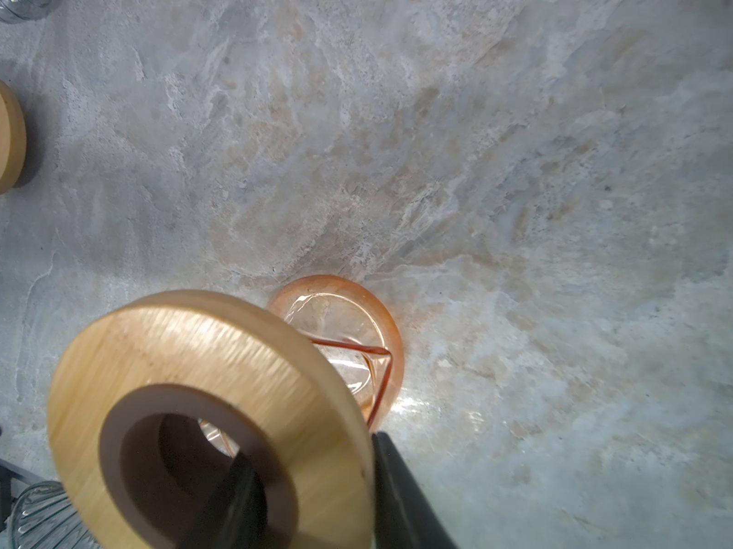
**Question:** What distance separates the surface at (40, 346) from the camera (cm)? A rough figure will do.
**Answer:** Approximately 26 cm.

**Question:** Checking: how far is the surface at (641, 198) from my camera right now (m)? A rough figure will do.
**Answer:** Somewhere near 0.19 m.

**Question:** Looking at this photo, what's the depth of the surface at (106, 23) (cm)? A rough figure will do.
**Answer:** The depth is 22 cm.

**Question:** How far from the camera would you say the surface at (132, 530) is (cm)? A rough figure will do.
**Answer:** It's roughly 8 cm from the lens.

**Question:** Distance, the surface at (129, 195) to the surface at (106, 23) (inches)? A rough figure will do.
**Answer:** ~5 in

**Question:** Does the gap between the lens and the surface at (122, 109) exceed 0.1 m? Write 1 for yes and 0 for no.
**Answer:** 1

